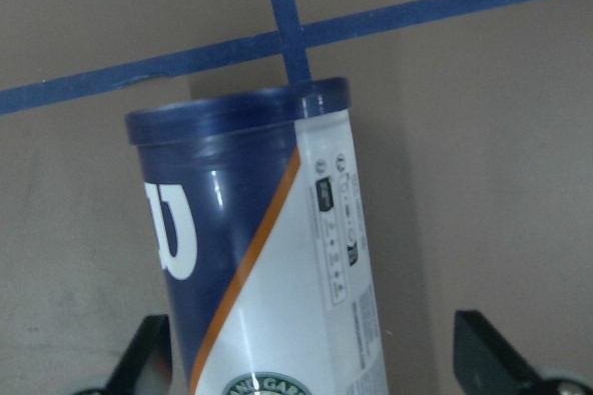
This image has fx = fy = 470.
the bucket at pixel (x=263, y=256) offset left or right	0.6 in to the left.
